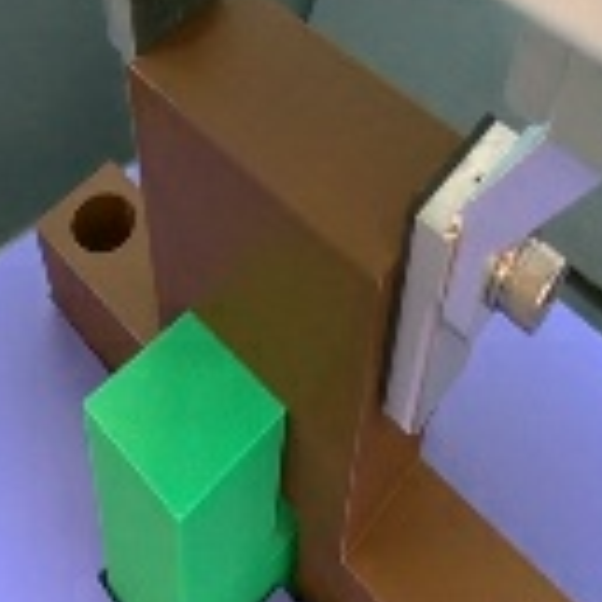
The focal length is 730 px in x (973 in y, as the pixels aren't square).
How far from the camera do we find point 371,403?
0.425 feet

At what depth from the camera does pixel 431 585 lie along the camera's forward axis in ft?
0.520

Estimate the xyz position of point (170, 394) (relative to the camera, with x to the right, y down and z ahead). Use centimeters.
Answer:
(-2.7, 1.4, 14.7)

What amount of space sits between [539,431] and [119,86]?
0.755 ft

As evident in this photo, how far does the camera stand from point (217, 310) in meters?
0.150

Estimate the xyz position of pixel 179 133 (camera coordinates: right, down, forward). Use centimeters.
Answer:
(-2.2, -2.2, 13.1)

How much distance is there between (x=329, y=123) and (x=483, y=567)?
0.083 m

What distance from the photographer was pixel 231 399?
0.148 m

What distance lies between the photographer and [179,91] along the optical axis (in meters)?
0.131

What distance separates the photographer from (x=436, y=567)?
0.161 m

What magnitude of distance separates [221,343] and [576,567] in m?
0.113

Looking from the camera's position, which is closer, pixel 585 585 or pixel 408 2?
pixel 585 585

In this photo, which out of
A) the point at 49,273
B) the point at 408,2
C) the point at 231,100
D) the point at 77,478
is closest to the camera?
the point at 231,100

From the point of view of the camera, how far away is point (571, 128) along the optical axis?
3.77 inches

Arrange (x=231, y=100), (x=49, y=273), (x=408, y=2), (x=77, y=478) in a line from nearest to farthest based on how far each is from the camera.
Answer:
1. (x=231, y=100)
2. (x=77, y=478)
3. (x=49, y=273)
4. (x=408, y=2)

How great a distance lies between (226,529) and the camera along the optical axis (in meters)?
0.148

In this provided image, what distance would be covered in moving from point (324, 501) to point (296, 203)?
0.184 ft

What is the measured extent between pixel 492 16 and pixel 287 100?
0.272m

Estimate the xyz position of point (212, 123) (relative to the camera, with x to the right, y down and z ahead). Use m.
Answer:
(-0.015, -0.022, 0.126)

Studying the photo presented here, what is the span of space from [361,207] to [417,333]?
0.017 metres

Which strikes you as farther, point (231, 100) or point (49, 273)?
point (49, 273)

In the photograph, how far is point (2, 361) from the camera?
0.215 metres

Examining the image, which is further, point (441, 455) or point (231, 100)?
point (441, 455)
